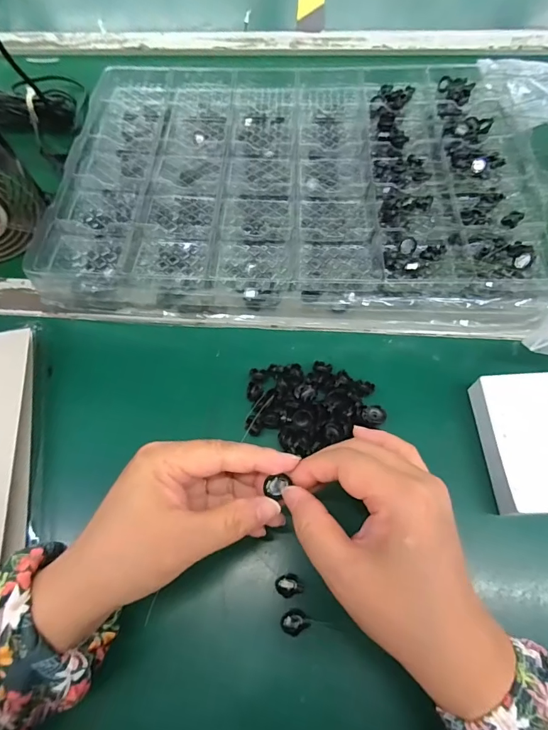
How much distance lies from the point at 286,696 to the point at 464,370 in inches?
10.47

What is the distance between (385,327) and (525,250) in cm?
12.4

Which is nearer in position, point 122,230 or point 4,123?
point 122,230

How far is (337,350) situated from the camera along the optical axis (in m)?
0.36

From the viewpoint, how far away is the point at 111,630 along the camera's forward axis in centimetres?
23.9

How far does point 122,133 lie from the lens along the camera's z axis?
0.45m

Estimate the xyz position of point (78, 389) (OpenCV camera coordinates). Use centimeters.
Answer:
(-16.5, 2.0, 34.9)

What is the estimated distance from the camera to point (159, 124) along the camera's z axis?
0.45m

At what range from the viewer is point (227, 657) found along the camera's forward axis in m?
0.27

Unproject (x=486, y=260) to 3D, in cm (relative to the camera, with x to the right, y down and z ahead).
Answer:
(17.6, -8.7, 34.4)

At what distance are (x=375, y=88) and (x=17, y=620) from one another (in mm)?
556

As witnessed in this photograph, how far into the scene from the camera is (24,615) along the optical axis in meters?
0.20

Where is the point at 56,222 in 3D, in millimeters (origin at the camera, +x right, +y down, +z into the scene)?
(-189, -124, 361)

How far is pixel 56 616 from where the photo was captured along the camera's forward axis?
0.20 m

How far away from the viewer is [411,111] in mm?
460

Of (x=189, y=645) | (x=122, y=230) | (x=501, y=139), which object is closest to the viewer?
(x=189, y=645)

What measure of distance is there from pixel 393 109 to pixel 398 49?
0.21 meters

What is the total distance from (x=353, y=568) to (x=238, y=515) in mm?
62

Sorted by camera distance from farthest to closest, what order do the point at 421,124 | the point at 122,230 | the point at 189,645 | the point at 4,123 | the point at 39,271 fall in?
1. the point at 4,123
2. the point at 421,124
3. the point at 122,230
4. the point at 39,271
5. the point at 189,645

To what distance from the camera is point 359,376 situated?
0.35 m

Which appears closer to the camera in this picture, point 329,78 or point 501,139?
point 501,139

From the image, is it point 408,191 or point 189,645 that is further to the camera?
point 408,191

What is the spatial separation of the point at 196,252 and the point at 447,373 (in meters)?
0.24
